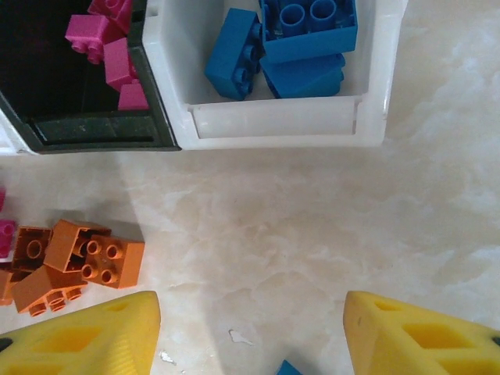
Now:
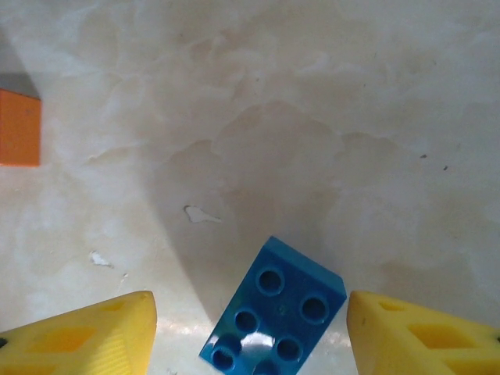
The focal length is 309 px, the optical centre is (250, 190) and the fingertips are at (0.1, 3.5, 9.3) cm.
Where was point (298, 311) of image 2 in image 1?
out of view
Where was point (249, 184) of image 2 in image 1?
[273, 322]
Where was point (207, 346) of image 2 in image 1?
out of view
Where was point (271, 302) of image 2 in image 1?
out of view
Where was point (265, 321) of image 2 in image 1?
out of view
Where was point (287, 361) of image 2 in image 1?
out of view
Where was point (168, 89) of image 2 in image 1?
[227, 251]
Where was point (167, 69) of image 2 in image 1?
[228, 239]
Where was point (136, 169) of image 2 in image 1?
[200, 299]
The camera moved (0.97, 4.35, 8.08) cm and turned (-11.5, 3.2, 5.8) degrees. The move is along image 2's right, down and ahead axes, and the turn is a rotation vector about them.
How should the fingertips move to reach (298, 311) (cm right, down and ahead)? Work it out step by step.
Match in image 1: out of view, so can't triangulate
Depth by eye ≈ 9.9 cm
Right of the camera = (x − centre x) × depth / focal length = (298 − 250) × 9.9 / 309 = 1.5 cm
Down from the camera = (y − centre y) × depth / focal length = (311 − 190) × 9.9 / 309 = 3.9 cm
Offset = (right, down, depth) − fingertips = (1.5, 3.9, 9.9) − (0.1, 3.5, 9.3) = (1.4, 0.4, 0.6) cm
Between the fingers? yes
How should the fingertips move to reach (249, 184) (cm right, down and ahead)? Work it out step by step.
Match in image 1: (273, 322)
Lens distortion: small
Without the rotation = (273, 322) rotated by (11.5, -3.2, -5.8) degrees = (264, 251)
Disparity in y = 251 − 184 = 67 px
Pixels from centre = 251 − 190 = 61 px
Depth = (focal length × move down − pixels from centre × move ahead) / disparity = (309 × 4.35 − 61 × 8.08) / 67 = (1344.15 − 492.88) / 67 = 851.27 / 67 = 12.7 cm
Right of the camera = (x − centre x) × depth / focal length = (249 − 250) × 12.7 / 309 = 0.0 cm
Down from the camera = (y − centre y) × depth / focal length = (184 − 190) × 12.7 / 309 = -0.2 cm
Offset = (right, down, depth) − fingertips = (0.0, -0.2, 12.7) − (0.1, 3.5, 9.3) = (-0.1, -3.7, 3.4) cm
Between the fingers? no
